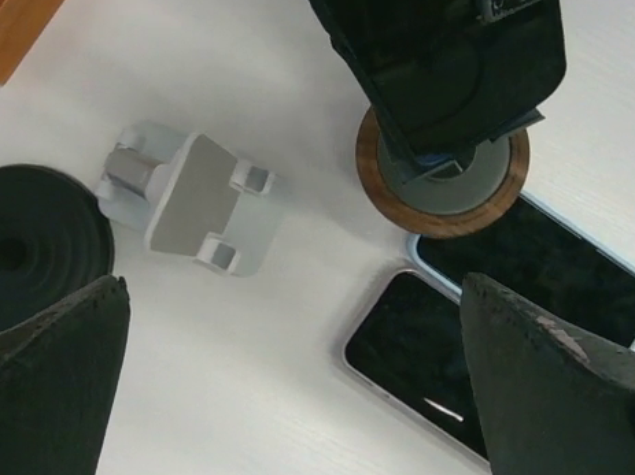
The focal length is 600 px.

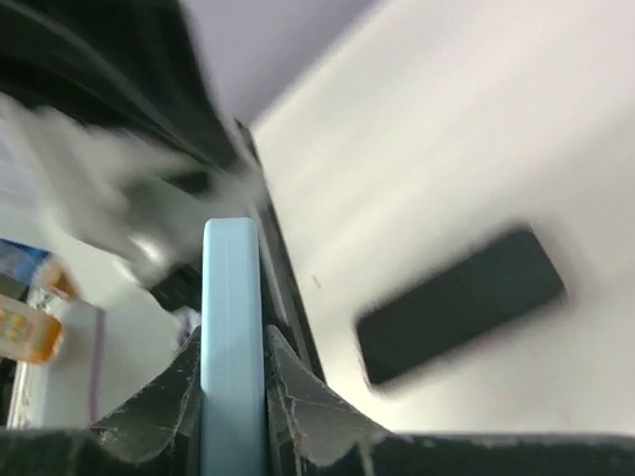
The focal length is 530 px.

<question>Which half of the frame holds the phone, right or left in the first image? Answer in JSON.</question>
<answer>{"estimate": "right"}</answer>
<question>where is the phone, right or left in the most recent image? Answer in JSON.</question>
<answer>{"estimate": "right"}</answer>
